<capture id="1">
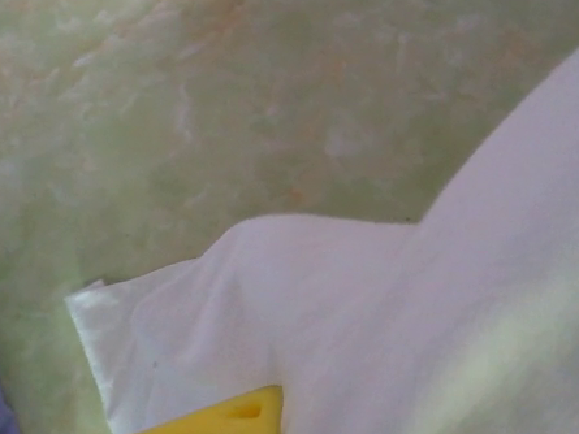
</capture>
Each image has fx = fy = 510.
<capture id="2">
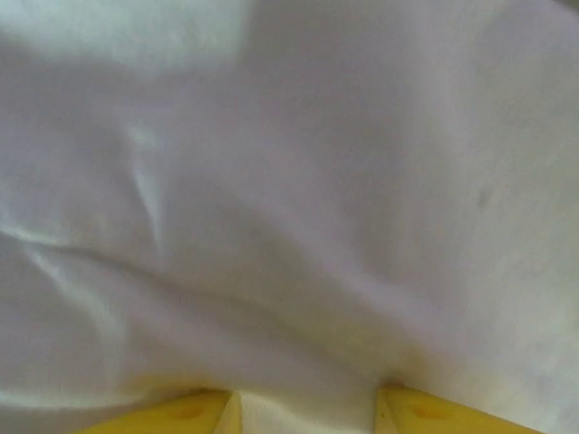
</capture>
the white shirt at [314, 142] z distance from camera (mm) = 84
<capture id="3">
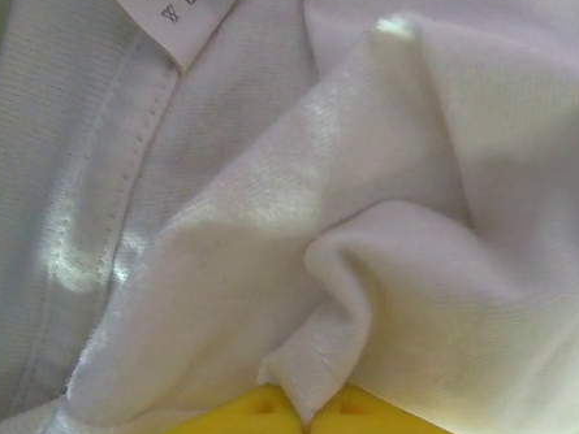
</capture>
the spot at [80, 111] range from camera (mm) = 86
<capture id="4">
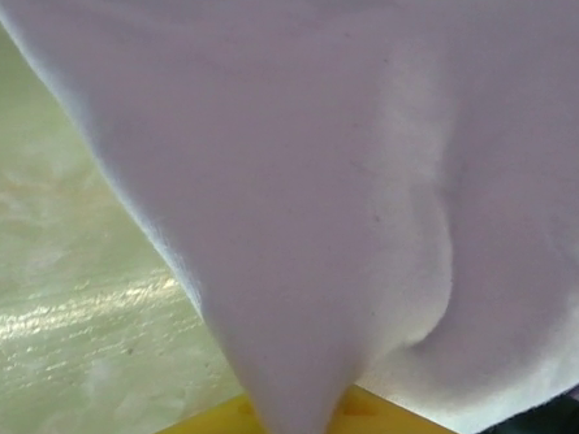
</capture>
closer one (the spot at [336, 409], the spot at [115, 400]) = spot at [336, 409]
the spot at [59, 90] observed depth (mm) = 157
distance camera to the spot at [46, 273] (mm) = 195
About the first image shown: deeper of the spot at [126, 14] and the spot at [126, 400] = spot at [126, 14]
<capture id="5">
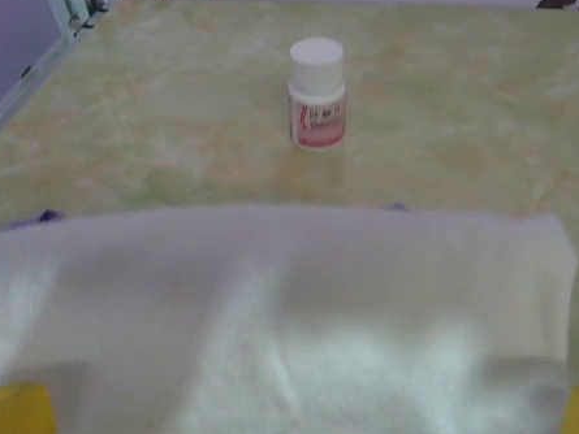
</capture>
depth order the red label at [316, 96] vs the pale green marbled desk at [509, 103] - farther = pale green marbled desk
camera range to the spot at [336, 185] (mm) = 249
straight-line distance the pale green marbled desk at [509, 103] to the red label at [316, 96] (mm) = 121
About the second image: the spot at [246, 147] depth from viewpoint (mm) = 81
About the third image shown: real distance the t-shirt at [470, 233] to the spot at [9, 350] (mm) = 86
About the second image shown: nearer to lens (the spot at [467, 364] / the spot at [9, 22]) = spot at [9, 22]
